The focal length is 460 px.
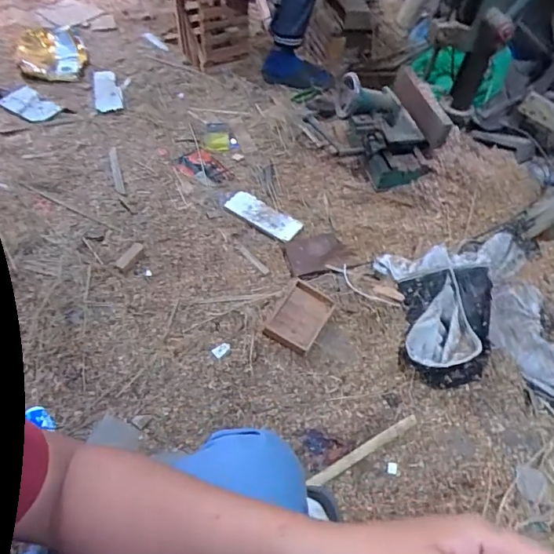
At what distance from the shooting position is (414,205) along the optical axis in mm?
1269

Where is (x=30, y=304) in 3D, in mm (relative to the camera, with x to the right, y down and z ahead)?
(-562, 62, 1048)

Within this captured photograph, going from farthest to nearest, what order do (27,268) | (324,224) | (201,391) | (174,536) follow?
(324,224), (27,268), (201,391), (174,536)

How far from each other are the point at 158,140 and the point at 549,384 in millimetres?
1251

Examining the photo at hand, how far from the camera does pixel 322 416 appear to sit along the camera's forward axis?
0.98 metres

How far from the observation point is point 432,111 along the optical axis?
3.910 ft

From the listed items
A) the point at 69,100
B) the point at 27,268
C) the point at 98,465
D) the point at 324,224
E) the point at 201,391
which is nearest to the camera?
the point at 98,465

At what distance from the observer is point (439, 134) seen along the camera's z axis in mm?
1230

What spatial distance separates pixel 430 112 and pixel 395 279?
0.46 m

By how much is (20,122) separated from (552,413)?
164.5 cm

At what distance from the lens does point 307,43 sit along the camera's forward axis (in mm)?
1692

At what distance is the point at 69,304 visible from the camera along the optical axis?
3.457ft

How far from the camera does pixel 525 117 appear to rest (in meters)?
1.43

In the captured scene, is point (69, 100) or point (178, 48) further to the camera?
point (178, 48)

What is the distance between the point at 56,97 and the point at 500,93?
143.1 centimetres

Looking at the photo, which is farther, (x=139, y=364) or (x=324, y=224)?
(x=324, y=224)

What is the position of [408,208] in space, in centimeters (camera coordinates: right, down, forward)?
(36.4, -19.0, 127.0)

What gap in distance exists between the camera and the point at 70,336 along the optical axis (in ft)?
3.34

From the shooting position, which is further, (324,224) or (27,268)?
(324,224)

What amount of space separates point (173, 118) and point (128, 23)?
1.807 ft

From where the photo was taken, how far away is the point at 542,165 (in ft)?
4.63

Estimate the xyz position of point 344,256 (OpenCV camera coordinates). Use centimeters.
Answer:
(17.6, -5.3, 120.3)

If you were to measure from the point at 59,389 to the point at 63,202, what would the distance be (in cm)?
54.7
